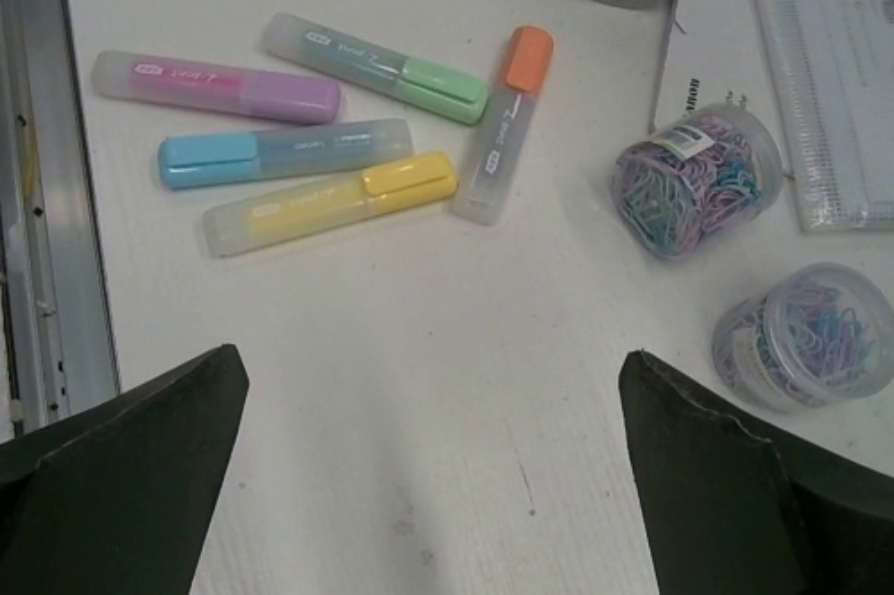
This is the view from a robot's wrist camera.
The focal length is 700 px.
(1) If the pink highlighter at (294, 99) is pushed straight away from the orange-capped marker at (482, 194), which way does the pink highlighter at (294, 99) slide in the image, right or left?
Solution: left
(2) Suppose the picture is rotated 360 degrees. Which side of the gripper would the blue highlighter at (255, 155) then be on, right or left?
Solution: left
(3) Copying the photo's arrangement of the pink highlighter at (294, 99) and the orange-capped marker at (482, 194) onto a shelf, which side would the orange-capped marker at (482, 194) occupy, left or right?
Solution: right
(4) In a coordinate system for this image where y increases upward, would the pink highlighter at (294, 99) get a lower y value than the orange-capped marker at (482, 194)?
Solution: no
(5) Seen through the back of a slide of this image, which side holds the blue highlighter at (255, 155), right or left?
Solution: right
